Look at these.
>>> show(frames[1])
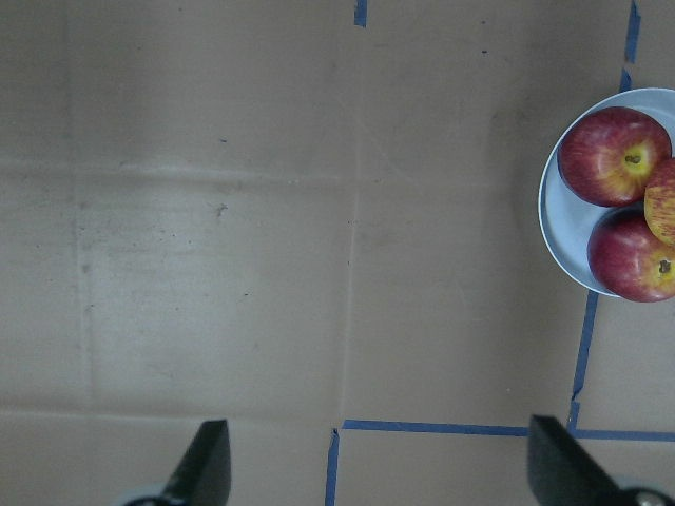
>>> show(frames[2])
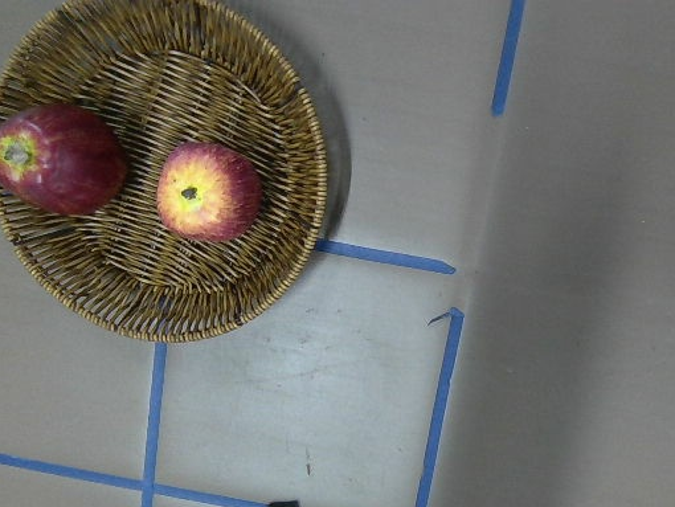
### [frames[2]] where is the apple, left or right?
Left

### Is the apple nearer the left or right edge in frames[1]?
Right

